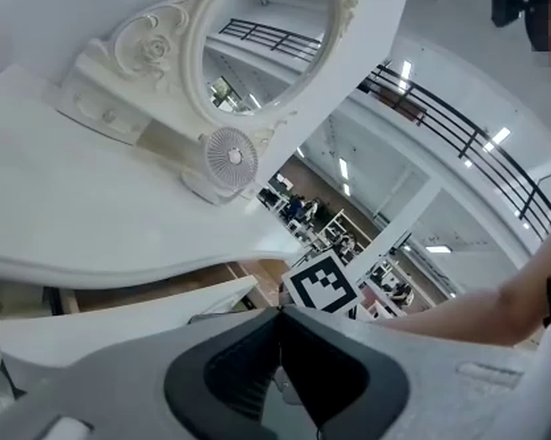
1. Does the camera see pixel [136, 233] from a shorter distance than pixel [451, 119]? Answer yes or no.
Yes
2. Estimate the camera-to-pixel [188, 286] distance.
The z-distance from the camera to pixel [188, 286] is 0.396m.
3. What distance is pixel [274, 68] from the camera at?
Seen from the camera, pixel [274, 68] lies at a depth of 3.535m.
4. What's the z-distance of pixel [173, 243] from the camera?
From the viewpoint of this photo, pixel [173, 243] is 0.255m away.
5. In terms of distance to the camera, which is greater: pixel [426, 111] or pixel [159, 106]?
Of the pair pixel [426, 111] and pixel [159, 106], the one farther out is pixel [426, 111].
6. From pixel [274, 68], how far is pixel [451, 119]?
As the crow flies, pixel [274, 68] to pixel [451, 119] is 3.488m.
